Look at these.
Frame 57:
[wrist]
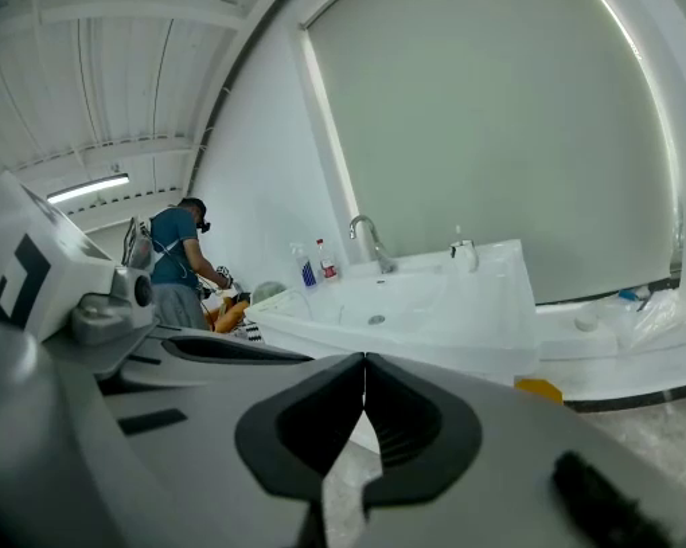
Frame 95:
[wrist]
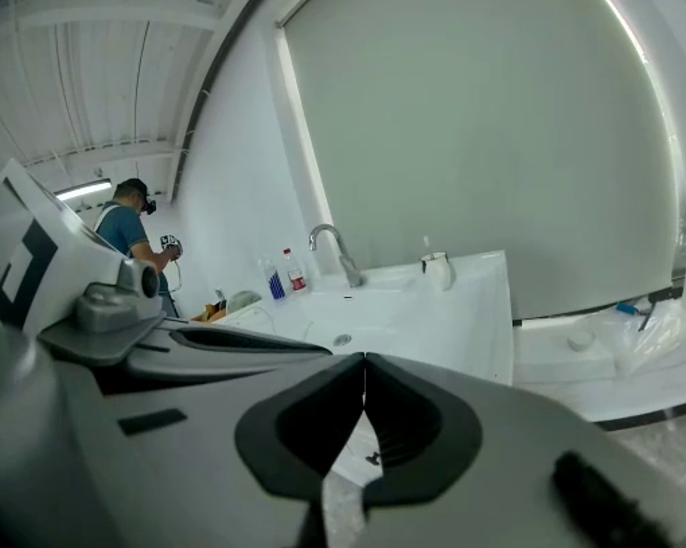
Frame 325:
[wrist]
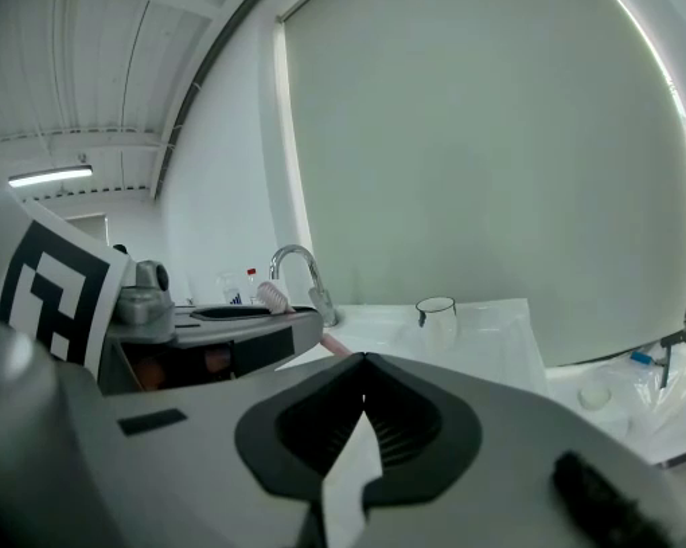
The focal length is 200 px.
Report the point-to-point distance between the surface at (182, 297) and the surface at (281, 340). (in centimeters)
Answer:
296.0 centimetres.
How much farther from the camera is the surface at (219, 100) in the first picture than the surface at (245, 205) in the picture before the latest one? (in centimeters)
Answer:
30.6 centimetres.
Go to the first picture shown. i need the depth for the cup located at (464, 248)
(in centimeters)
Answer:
53.6 centimetres.
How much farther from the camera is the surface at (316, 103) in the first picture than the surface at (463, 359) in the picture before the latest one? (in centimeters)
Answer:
71.0 centimetres.
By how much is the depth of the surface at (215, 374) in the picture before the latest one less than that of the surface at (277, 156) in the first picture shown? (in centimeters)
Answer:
111.1 centimetres.
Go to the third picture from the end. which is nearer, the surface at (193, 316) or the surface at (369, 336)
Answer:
The surface at (369, 336).
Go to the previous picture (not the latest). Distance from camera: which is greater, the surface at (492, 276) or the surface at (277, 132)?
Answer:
The surface at (277, 132).
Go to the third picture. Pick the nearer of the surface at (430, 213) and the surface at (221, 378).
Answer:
The surface at (221, 378).
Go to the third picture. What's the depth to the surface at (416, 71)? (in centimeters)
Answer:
46.5 centimetres.
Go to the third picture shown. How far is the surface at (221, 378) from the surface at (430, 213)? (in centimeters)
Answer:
64.2 centimetres.
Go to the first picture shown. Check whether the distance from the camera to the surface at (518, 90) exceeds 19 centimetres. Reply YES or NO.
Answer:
YES.
